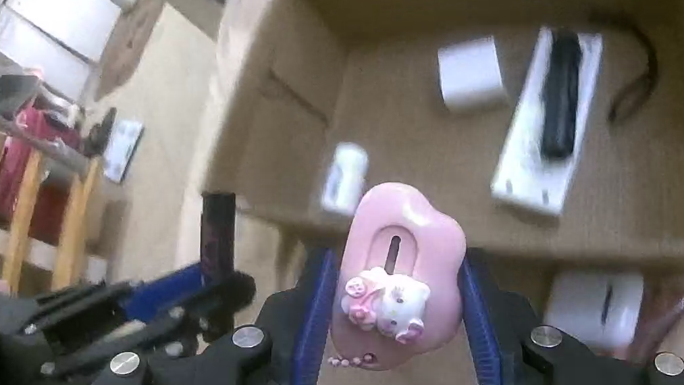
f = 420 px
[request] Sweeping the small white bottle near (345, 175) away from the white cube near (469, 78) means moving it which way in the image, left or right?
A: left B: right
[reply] A
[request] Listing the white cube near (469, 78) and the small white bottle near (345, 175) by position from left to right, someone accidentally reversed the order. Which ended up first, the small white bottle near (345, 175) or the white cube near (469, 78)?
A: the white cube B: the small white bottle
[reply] A
